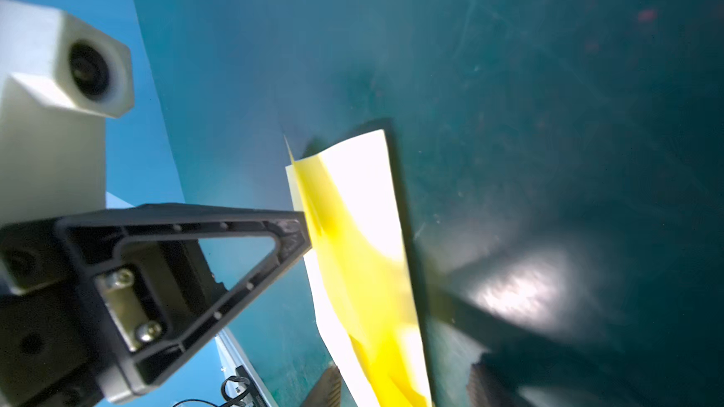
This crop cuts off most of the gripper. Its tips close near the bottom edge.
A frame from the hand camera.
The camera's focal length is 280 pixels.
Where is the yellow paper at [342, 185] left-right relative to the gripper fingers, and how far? Left by 2.3 cm
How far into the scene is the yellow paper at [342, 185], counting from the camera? About 11.9 cm
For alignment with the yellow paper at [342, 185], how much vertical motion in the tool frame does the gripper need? Up by 4.7 cm
